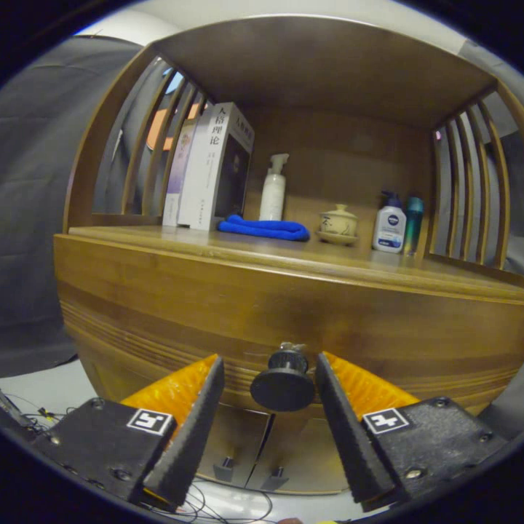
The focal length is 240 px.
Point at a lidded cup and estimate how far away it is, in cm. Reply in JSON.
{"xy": [338, 221], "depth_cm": 40.4}
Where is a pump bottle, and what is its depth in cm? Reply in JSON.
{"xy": [274, 188], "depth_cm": 44.4}
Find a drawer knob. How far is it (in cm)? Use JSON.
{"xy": [283, 381], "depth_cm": 10.7}
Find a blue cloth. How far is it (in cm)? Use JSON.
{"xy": [264, 228], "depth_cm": 35.0}
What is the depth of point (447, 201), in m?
0.360
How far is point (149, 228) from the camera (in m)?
0.290
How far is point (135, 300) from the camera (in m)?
0.163
